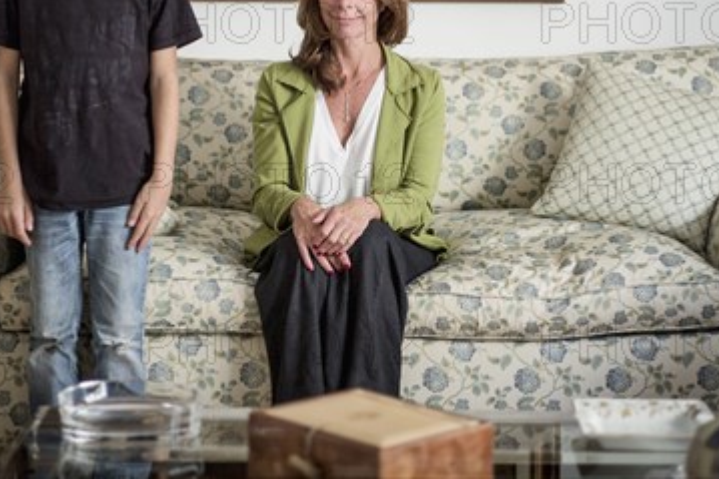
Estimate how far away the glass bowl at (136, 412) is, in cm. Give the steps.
Edge pixels: (57, 412), (199, 412)
Physical size: about 20.0 cm
Size in pixels = 199 - 57 = 142 px
Focal length: about 1560 px
Depth = focal length * physical size / size in pixels = 1560 * 20.0 / 142 = 219.7 cm
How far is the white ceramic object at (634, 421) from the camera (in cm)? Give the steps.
Edge pixels: (574, 417), (712, 418)
Physical size: about 19.5 cm
Size in pixels = sqrt((712 - 574)^2 + (418 - 417)^2) = 138 px
Depth = focal length * physical size / size in pixels = 1560 * 19.5 / 138 = 220.4 cm
